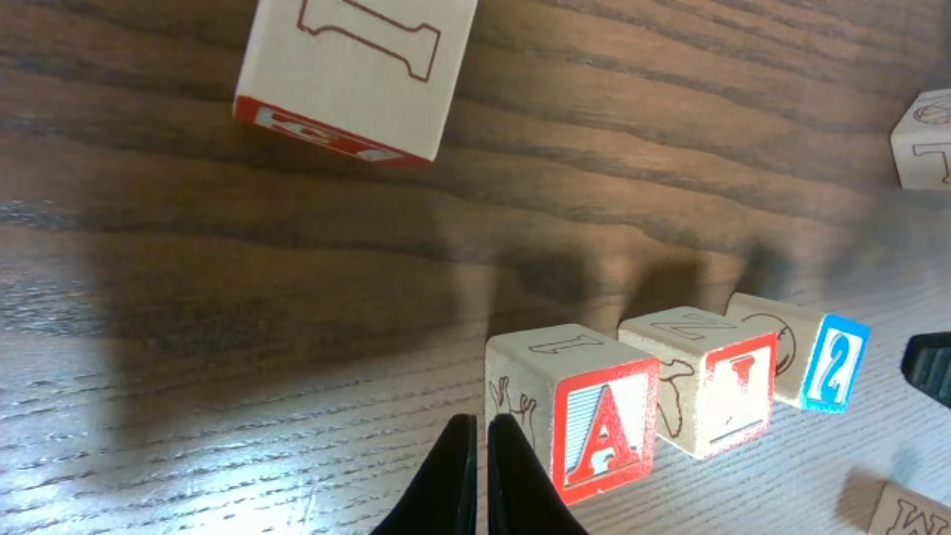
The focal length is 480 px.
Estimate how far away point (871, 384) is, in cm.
22.4
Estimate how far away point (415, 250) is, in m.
0.110
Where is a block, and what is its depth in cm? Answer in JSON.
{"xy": [569, 379], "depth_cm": 9.7}
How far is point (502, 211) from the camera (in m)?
0.119
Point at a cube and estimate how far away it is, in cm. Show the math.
Pixel: (823, 341)
Opposite edges: (778, 399), (802, 309)
Apparent size = √((802 − 778)² + (399 − 309)²) = 93 px
Real size ≈ 2.8 cm
Depth = focal length × real size / apparent size = 480 × 2.8 / 93 = 14.5 cm
